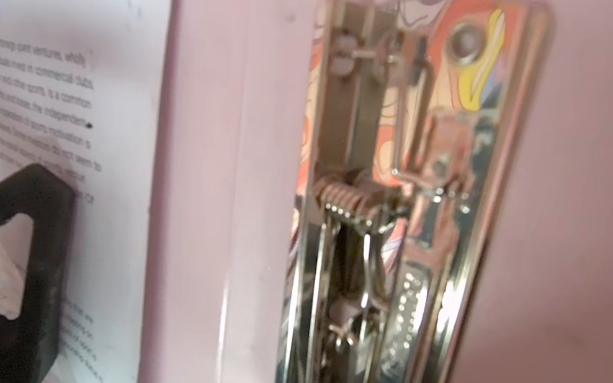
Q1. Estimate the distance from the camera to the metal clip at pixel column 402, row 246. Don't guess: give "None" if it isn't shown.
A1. 7.4 centimetres.

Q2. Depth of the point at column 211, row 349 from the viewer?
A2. 10.8 centimetres.

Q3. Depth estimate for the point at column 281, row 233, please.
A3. 9.1 centimetres.

